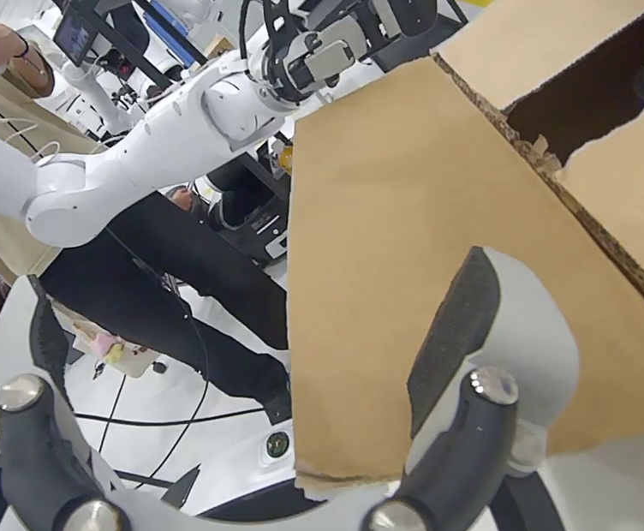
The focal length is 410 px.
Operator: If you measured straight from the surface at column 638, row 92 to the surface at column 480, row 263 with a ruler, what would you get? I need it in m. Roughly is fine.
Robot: It's about 0.24 m.
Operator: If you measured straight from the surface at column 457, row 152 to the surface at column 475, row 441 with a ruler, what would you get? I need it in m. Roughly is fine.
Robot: It's about 0.19 m.
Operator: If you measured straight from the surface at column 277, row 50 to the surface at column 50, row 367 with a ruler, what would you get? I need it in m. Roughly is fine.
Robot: It's about 0.41 m.
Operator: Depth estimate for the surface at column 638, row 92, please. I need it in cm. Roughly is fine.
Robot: Roughly 25 cm.
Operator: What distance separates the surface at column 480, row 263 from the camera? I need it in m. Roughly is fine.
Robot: 0.10 m.
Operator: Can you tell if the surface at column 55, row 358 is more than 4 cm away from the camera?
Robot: Yes
